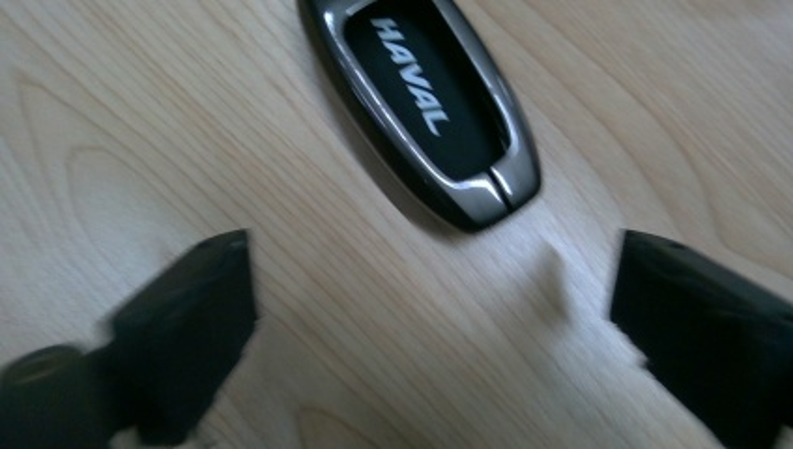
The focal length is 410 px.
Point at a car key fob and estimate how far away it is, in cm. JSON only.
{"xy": [427, 96], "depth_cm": 11.0}
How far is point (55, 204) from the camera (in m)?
0.12
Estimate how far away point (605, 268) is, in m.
0.12
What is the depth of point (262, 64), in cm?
12.3
